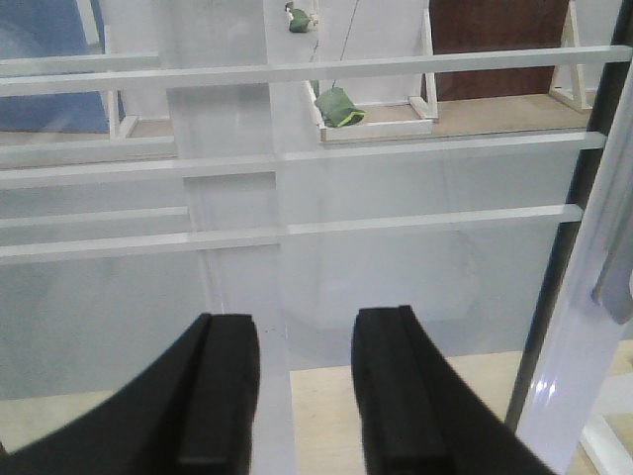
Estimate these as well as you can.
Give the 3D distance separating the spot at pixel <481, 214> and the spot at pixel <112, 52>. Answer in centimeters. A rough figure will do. Roughly 32 centimeters.
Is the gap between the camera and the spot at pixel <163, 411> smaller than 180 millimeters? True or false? True.
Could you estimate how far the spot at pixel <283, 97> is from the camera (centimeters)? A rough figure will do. I'd estimate 36 centimeters.
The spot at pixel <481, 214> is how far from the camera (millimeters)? 429 millimeters.
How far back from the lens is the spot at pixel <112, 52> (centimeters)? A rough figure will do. About 34 centimeters.
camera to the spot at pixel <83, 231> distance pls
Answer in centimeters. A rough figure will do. About 42 centimeters.
